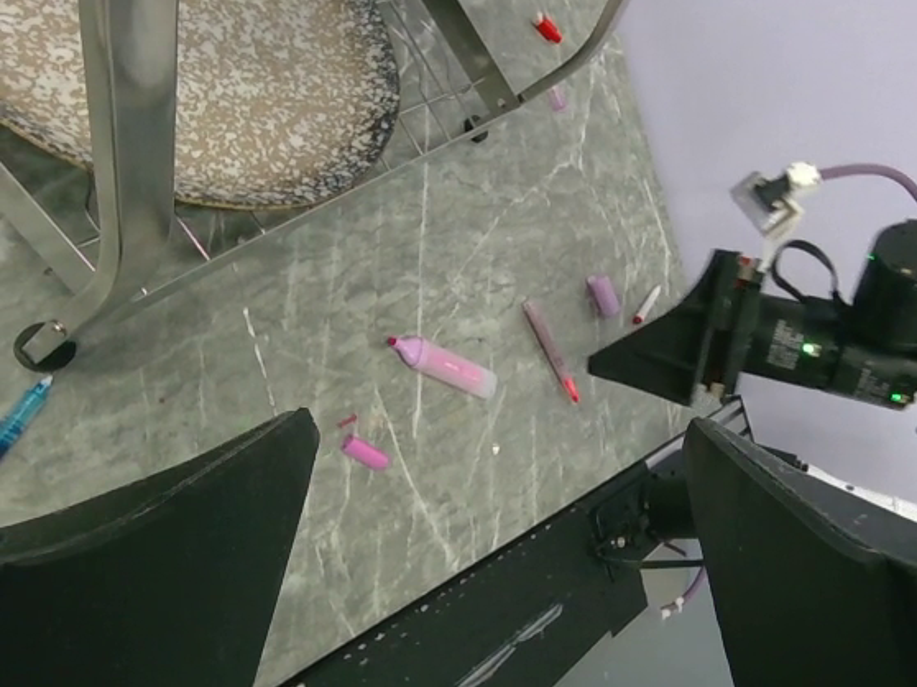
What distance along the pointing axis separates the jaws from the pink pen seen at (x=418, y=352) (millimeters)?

Around 216 mm to go.

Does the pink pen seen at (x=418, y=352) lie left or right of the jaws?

Pretty sure it's left.

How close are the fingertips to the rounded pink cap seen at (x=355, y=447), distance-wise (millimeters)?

Looks like 287 mm.

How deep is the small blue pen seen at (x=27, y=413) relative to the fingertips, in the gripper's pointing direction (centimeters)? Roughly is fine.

Looks like 8 cm.

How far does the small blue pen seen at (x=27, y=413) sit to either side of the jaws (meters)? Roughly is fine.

Should be 0.22 m to the left.

